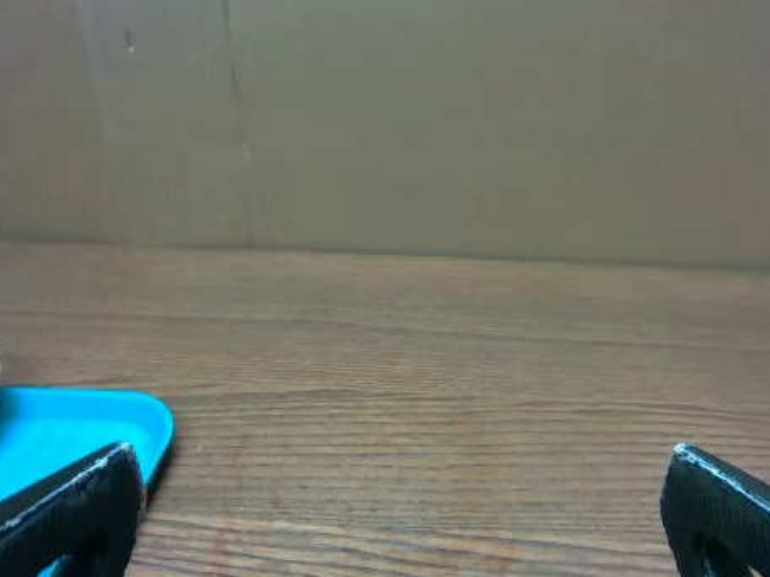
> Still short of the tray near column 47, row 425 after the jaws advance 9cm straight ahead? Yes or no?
Yes
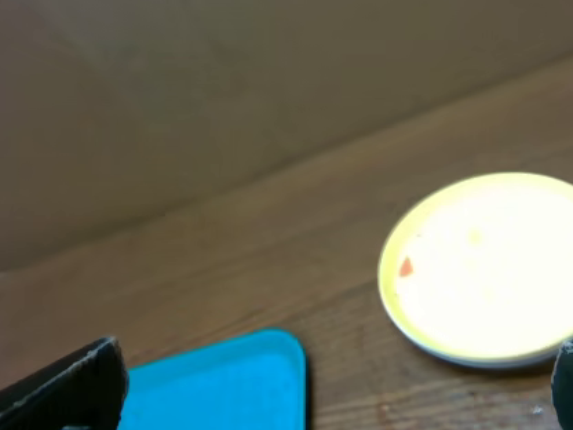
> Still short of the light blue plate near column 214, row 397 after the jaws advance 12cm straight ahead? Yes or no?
Yes
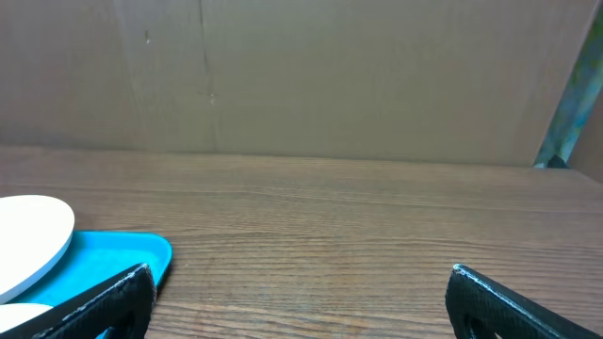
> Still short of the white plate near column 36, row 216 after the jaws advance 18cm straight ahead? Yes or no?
Yes
